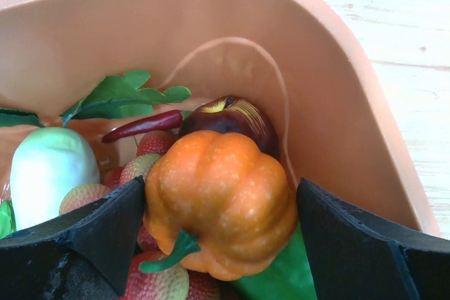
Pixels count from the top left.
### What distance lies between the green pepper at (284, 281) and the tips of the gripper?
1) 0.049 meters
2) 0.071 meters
2) 0.071 meters

